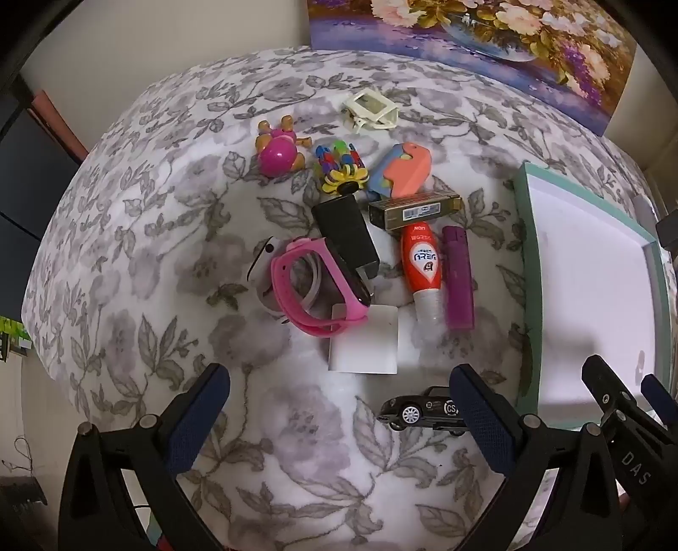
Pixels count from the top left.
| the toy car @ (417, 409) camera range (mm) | 131 |
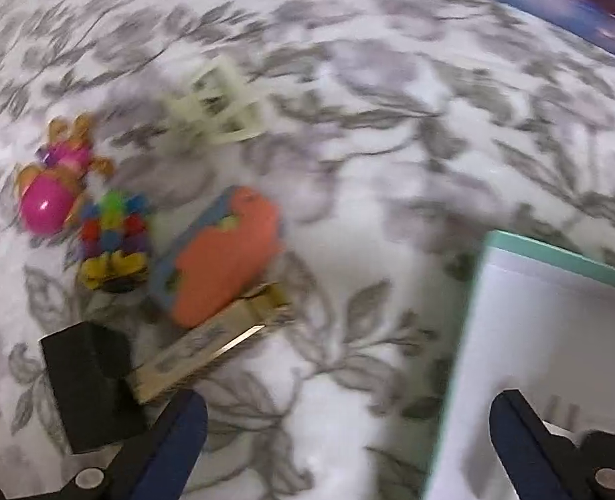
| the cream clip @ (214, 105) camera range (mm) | 217 |
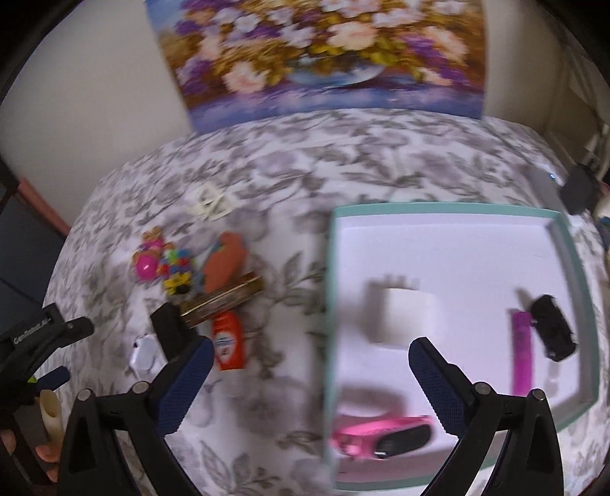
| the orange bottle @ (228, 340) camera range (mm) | 184 |
